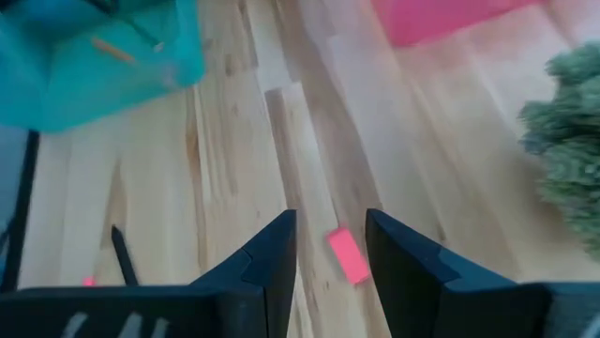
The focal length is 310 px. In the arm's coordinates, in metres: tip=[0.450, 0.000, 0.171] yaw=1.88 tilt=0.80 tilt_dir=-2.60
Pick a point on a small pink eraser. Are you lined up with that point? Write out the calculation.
Small pink eraser: pixel (347, 255)
Spot straight below the gripper: (364, 270)
Error right in the picture ≈ -0.014 m
Error up in the picture ≈ 0.012 m
Picture right, in the arm's axes = (cos(yaw), sin(yaw)) = (cos(1.88), sin(1.88)) = (-0.304, 0.953)
Picture up, in the arm's axes = (-sin(yaw), cos(yaw)) = (-0.953, -0.304)
Move = error right × picture right + error up × picture up = -0.014 × (-0.304, 0.953) + 0.012 × (-0.953, -0.304) = (-0.007, -0.017) m
Goal = tip + move = (0.450, 0.000) + (-0.007, -0.017) = (0.443, -0.017) m
Distance to move = √((-0.007)² + (-0.017)²) = 0.018 m
Lined up (within 0.02 m)? 0.018 < 0.02, so yes
